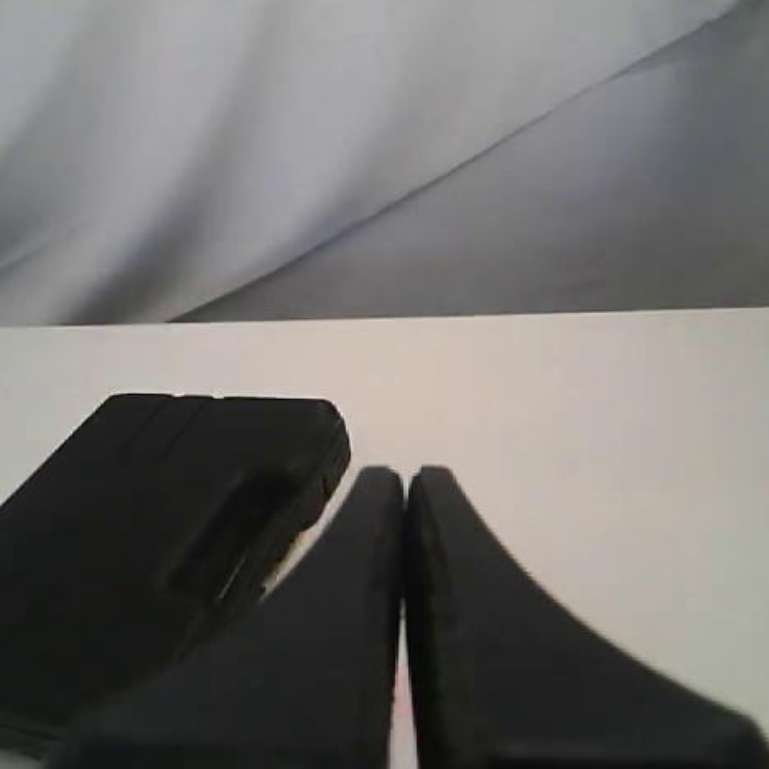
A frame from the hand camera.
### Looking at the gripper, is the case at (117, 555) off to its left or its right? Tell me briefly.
Left, no doubt.

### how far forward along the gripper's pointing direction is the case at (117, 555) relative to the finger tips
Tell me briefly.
The case at (117, 555): 0.334 meters.

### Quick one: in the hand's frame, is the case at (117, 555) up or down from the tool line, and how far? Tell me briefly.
You'd move 0.231 meters down.

